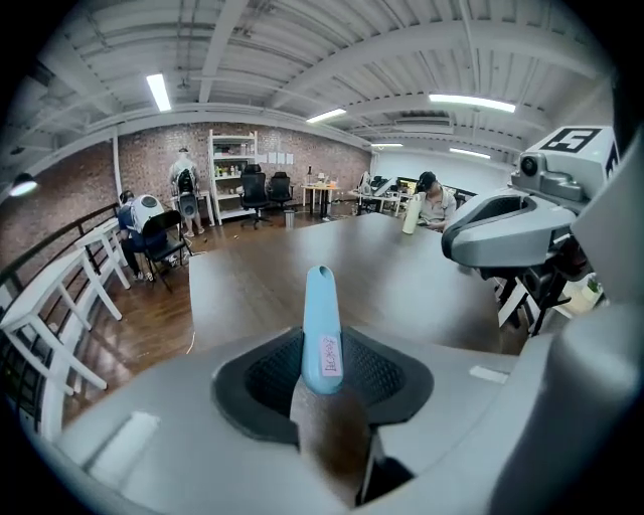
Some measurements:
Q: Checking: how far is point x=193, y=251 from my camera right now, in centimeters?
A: 193.6 centimeters
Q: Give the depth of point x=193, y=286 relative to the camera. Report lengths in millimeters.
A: 311 millimeters
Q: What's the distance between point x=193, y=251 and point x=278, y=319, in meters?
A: 2.539 meters
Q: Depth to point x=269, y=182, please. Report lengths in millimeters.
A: 4029 millimeters
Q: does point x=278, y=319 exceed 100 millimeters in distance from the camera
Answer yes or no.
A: yes
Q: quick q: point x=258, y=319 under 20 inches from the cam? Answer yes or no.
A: yes
